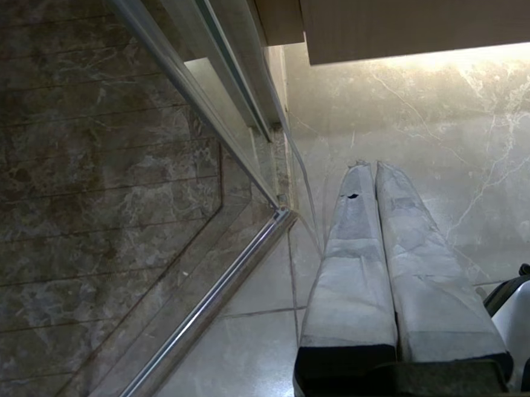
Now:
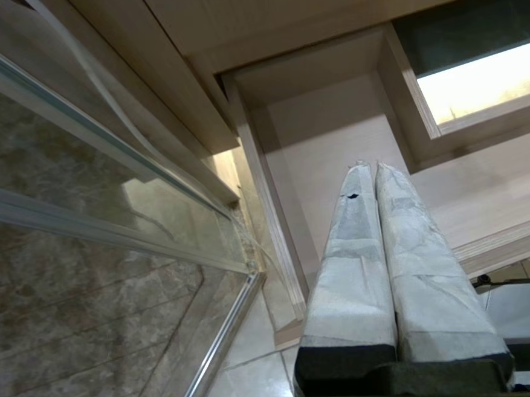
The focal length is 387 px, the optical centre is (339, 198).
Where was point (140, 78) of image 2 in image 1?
out of view
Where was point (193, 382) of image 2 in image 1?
[184, 322]
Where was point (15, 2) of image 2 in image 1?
out of view
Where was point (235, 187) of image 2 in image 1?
[284, 108]
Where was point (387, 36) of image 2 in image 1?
out of view
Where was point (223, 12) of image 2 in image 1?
out of view
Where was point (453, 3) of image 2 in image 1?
out of view
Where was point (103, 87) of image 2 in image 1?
out of view
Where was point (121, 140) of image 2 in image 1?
out of view
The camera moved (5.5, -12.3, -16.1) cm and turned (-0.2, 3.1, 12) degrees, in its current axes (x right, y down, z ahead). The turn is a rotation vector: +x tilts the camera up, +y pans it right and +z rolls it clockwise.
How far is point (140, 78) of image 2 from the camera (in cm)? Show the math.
Same point in image 1: out of view, so can't triangulate
Depth ~ 46.5 cm
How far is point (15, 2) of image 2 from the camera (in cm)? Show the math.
Same point in image 1: out of view, so can't triangulate
Depth ~ 28.7 cm
